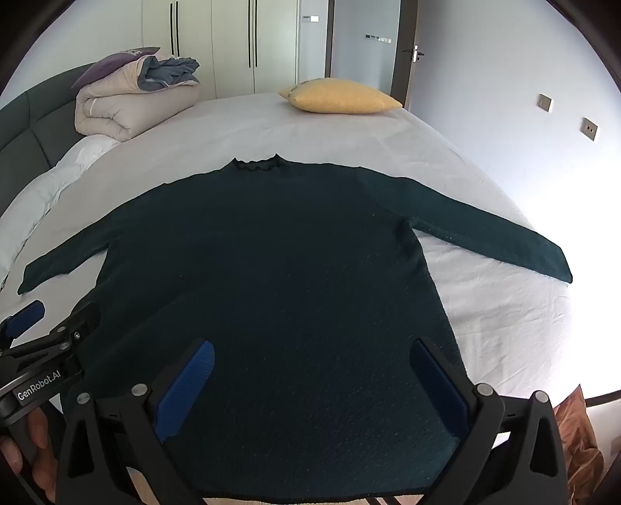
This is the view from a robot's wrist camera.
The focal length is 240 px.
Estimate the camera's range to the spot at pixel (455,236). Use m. 0.322 metres
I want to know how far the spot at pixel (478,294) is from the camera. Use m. 0.257 metres
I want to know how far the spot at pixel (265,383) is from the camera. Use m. 0.188 metres
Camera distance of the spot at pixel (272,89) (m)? 2.082 metres
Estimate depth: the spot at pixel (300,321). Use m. 0.227 metres
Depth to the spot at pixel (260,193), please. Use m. 0.370 metres
